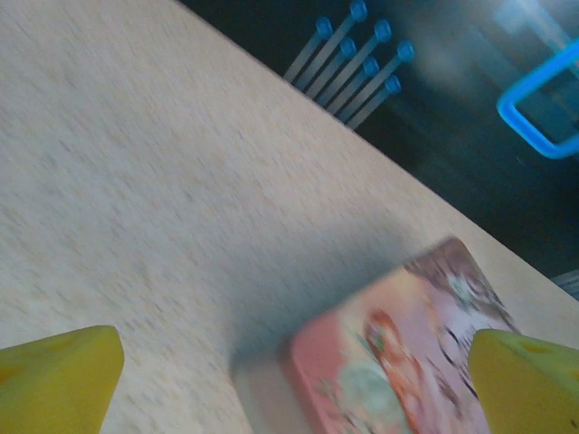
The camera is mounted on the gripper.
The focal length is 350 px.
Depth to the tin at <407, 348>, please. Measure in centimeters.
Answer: 23.8
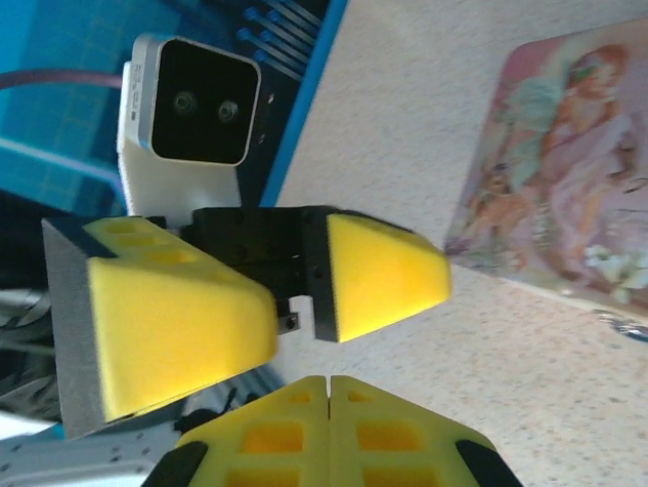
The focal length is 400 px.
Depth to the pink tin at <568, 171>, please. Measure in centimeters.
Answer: 25.7
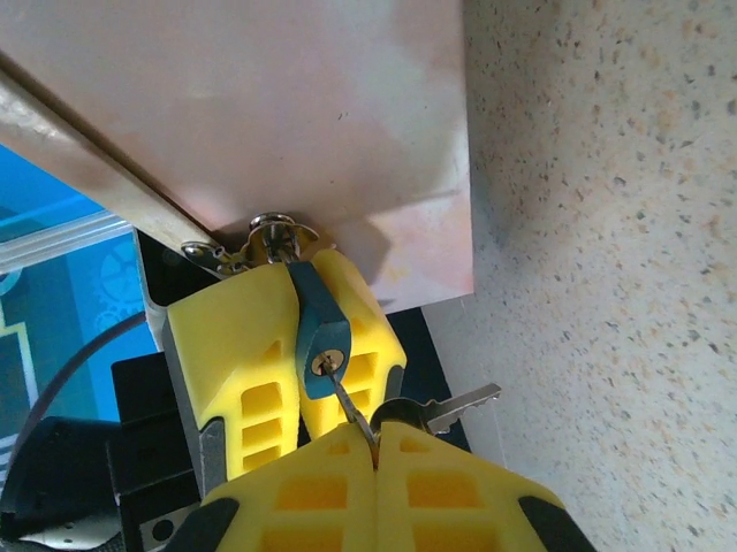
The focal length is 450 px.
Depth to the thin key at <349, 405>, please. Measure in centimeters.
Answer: 9.8
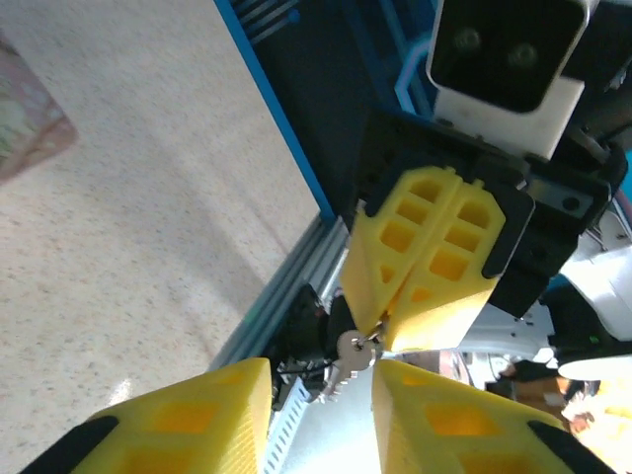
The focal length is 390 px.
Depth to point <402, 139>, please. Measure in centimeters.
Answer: 16.6
